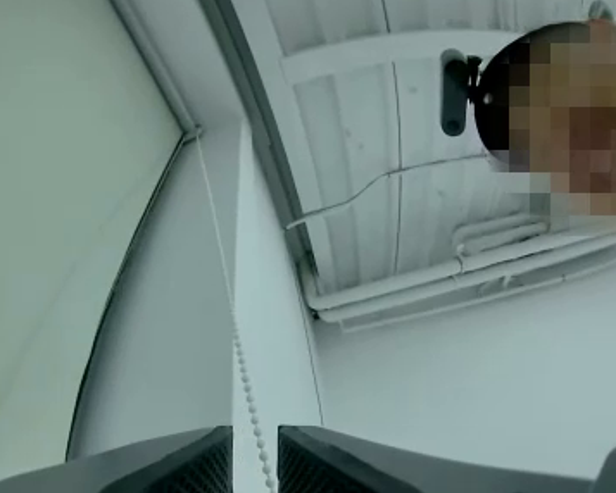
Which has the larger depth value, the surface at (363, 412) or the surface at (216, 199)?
The surface at (363, 412).
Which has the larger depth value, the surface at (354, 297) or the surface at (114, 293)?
The surface at (354, 297).
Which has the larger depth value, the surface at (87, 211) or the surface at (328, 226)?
The surface at (328, 226).
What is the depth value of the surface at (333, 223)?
5.7 ft.
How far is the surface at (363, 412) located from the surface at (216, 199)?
5.2 ft.
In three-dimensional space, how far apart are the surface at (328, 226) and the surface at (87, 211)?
4.9 ft.
